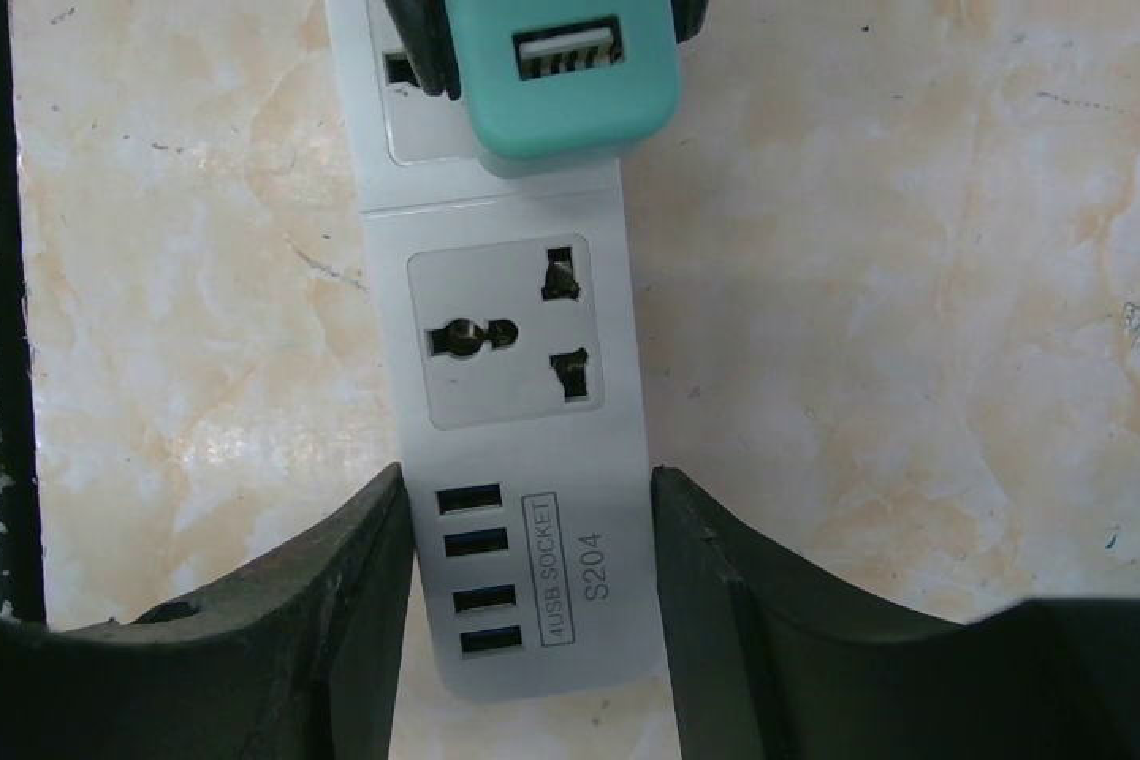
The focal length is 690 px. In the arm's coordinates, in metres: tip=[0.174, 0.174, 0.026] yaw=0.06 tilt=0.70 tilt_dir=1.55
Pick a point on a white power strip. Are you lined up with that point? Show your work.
White power strip: pixel (497, 252)
Spot straight below the gripper: (542, 479)
Gap right in the image ≈ -0.009 m
Gap up in the image ≈ 0.048 m
Image right, in the arm's axes = (cos(yaw), sin(yaw)) = (cos(0.06), sin(0.06)) = (0.998, 0.060)
Image up, in the arm's axes = (-sin(yaw), cos(yaw)) = (-0.060, 0.998)
Move = gap right × image right + gap up × image up = -0.009 × (0.998, 0.060) + 0.048 × (-0.060, 0.998) = (-0.012, 0.047) m
New position = tip + move = (0.174, 0.174) + (-0.012, 0.047) = (0.162, 0.221) m
Distance to move = √((-0.012)² + 0.047²) = 0.049 m
Lined up (within 0.02 m)? 0.049 ≥ 0.02, so no
